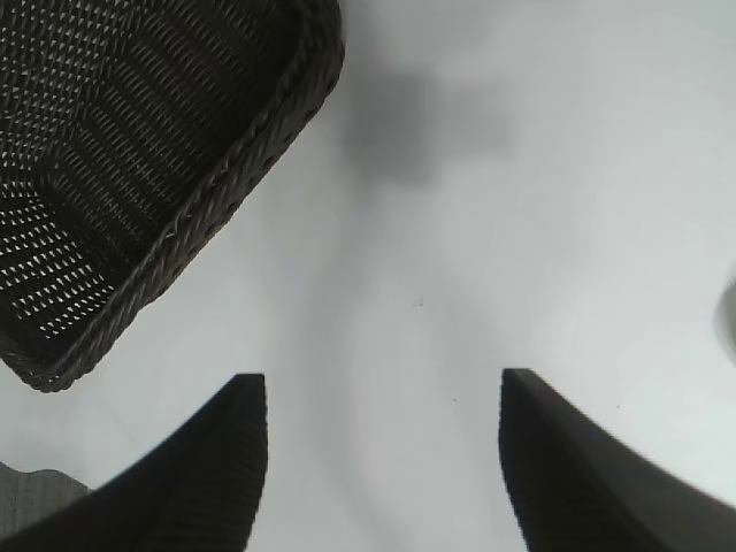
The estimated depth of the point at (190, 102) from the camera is thirty-four centimetres.
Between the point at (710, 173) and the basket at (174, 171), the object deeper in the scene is the basket at (174, 171).
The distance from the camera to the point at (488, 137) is thirty centimetres.
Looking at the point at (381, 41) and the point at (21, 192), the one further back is the point at (21, 192).
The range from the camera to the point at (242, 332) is thirty-six centimetres.
